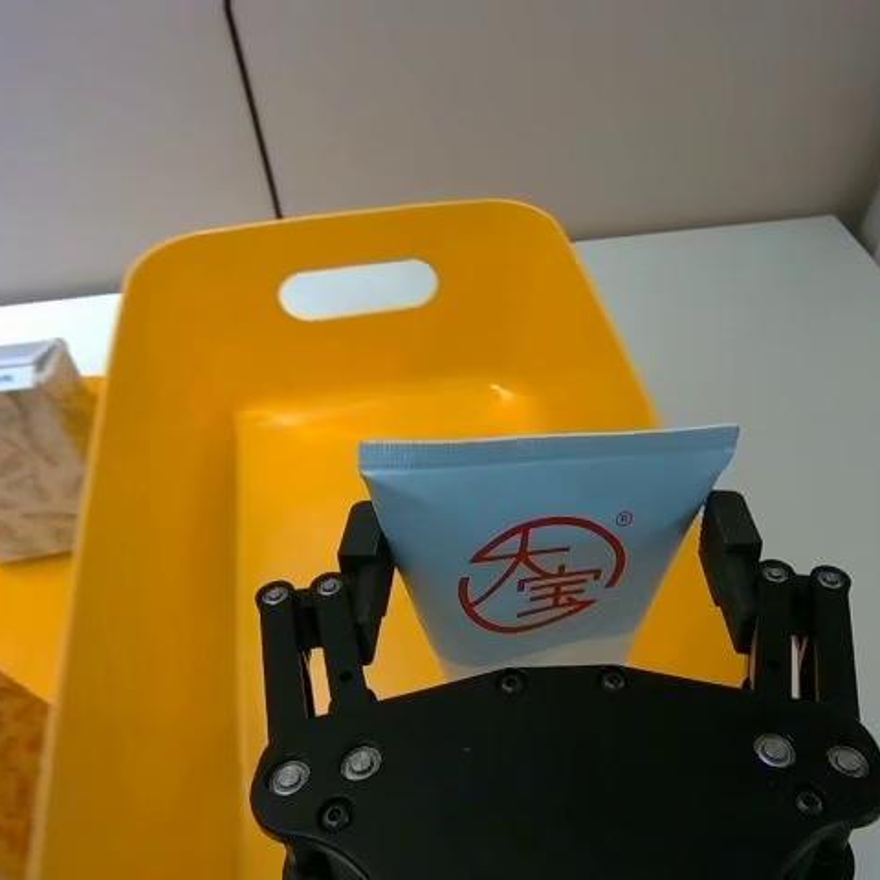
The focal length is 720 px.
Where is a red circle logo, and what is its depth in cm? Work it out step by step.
Pixel: (547, 567)
Edge pixels: (461, 603), (617, 541)
Size in the image = √((617 - 461)² + (603 - 541)²) = 168 px
True size ≈ 4.0 cm
Distance = focal length × true size / size in the image = 720 × 4.0 / 168 = 17.1 cm
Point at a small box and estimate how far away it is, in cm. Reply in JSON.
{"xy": [10, 404], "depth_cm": 27.4}
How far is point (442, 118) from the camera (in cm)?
44.8
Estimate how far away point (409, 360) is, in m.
0.42
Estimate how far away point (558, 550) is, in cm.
16.5
